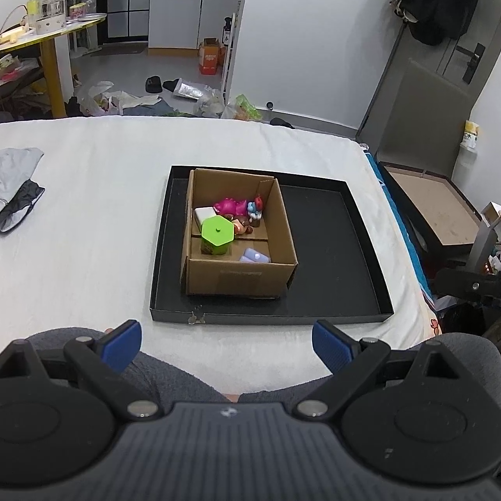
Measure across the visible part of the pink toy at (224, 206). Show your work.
Actual size ≈ 6.3 cm
Opposite edges: (213, 205), (246, 208)
Apparent size = √((246 - 213)² + (208 - 205)²) = 33 px
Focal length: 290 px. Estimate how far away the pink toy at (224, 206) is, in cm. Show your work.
Distance from the camera = focal length · actual size / apparent size = 290 · 6.3 / 33 = 55.4 cm
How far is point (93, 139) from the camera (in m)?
0.69
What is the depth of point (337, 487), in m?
0.04
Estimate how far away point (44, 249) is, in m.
0.48
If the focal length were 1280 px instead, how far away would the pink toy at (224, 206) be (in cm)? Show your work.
Distance from the camera = focal length · actual size / apparent size = 1280 · 6.3 / 33 = 244.4 cm
